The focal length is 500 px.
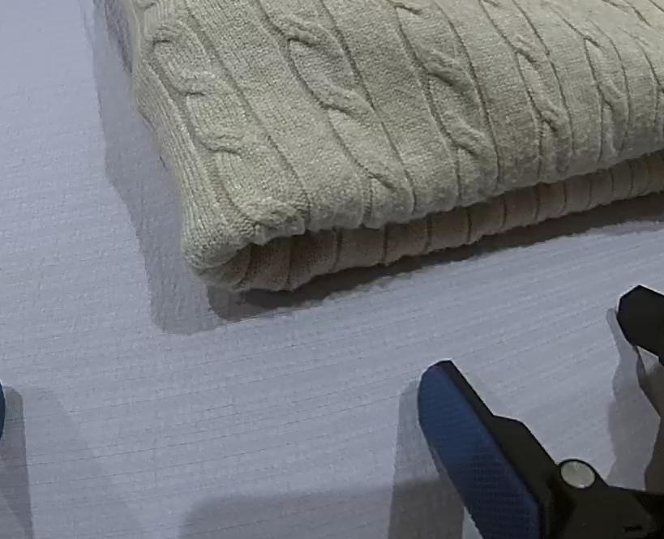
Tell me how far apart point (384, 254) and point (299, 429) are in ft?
0.166

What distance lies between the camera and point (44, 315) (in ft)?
0.340

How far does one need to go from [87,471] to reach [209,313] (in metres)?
0.047

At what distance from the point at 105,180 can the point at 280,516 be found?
9.8 centimetres

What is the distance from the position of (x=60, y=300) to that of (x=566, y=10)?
175 millimetres

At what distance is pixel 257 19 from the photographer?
0.105 metres

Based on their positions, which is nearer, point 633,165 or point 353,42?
point 353,42

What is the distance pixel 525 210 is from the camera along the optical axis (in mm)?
148

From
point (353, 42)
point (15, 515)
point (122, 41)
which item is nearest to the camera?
point (15, 515)

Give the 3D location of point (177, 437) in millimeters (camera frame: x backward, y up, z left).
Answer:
(-101, -37, 32)

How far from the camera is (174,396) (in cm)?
10.5

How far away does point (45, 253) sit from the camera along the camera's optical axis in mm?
111

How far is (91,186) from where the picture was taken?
12.4 centimetres

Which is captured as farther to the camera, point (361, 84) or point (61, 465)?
point (361, 84)

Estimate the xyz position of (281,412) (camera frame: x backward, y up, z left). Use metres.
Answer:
(-0.110, -0.033, 0.010)

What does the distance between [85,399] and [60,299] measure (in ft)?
0.086

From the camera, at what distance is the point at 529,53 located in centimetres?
12.3

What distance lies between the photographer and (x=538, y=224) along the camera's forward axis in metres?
0.162

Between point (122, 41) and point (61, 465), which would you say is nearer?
point (61, 465)

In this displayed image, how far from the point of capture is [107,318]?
108mm

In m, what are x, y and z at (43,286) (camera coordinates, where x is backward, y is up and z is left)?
(-0.107, -0.005, 0.069)

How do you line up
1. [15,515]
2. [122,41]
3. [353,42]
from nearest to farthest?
[15,515]
[353,42]
[122,41]

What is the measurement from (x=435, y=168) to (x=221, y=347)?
6.7cm
